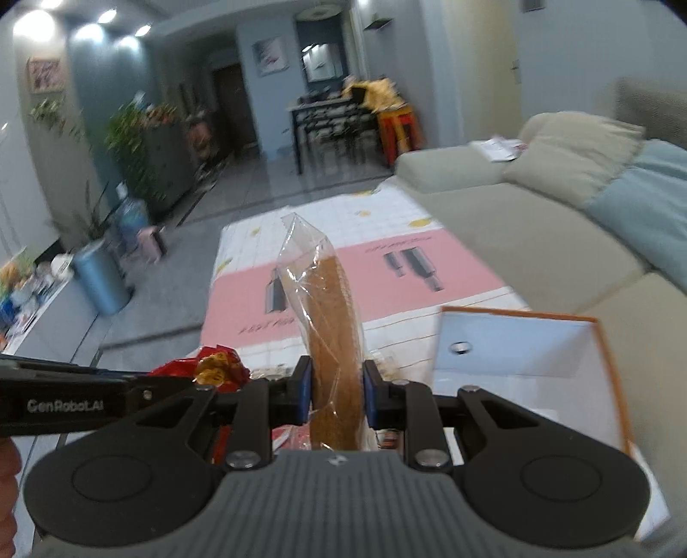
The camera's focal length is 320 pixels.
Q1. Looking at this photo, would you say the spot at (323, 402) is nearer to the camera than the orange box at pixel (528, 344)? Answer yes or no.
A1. yes

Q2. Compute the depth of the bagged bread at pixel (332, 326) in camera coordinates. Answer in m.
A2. 0.133 metres

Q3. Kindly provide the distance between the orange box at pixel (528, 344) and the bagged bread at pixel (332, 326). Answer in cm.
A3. 33.9 centimetres

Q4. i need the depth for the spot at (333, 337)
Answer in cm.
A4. 13.0 centimetres

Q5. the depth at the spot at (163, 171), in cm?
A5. 268.2 centimetres

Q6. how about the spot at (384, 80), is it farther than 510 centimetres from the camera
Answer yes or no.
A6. no

